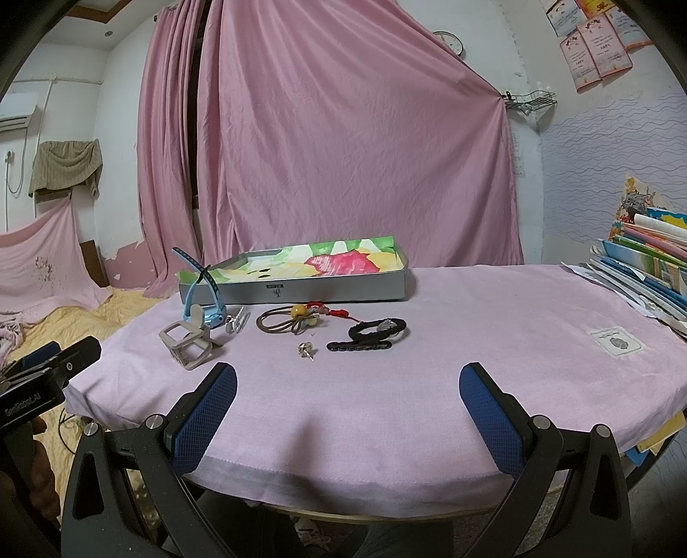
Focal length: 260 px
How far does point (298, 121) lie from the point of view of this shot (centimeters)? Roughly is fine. Approx. 104 cm
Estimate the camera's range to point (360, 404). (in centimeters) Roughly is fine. Approx. 16 cm
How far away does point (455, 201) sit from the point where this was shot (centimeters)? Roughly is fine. Approx. 106 cm
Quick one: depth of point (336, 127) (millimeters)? Approx. 1039 mm
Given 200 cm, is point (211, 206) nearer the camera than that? Yes
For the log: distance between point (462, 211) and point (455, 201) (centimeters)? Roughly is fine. Approx. 5 cm
